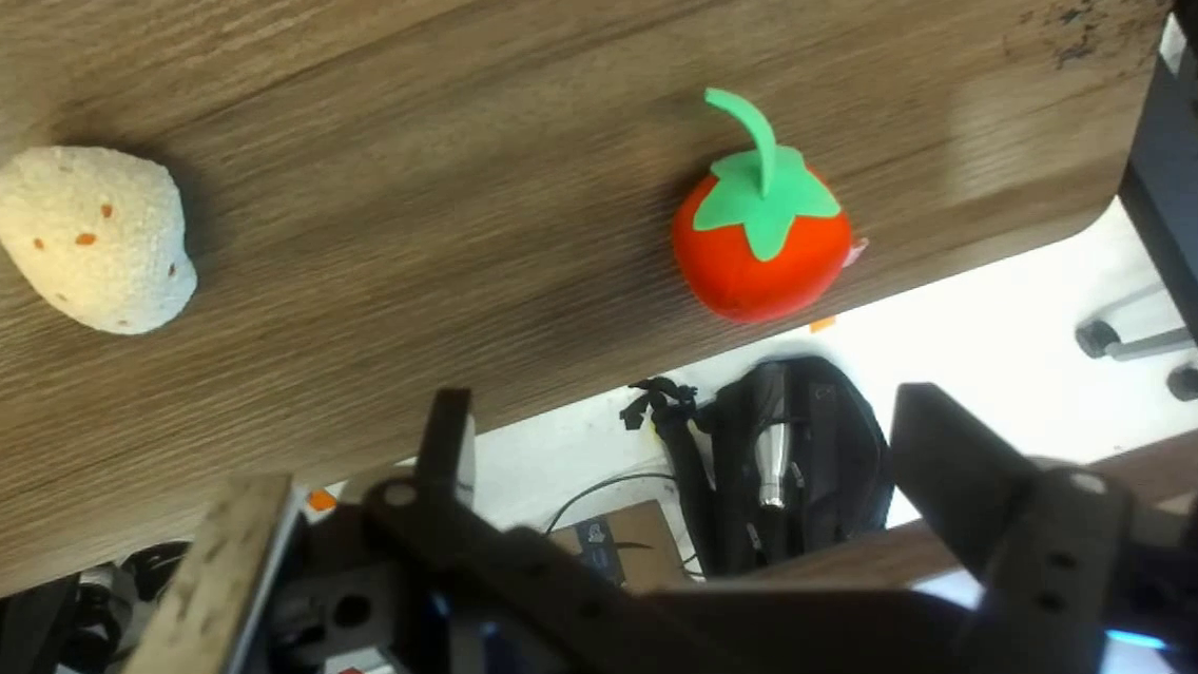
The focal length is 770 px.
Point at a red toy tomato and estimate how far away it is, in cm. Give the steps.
Location: (761, 263)
Edges: (680, 271), (802, 156)
Apparent size = sqrt((802 - 680)^2 + (271 - 156)^2) = 168 px
Physical size ≈ 4.8 cm
Distance = focal length * physical size / apparent size = 770 * 4.8 / 168 = 22.0 cm
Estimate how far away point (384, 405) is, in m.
0.291
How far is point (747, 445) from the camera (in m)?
1.238
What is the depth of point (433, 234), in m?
0.244
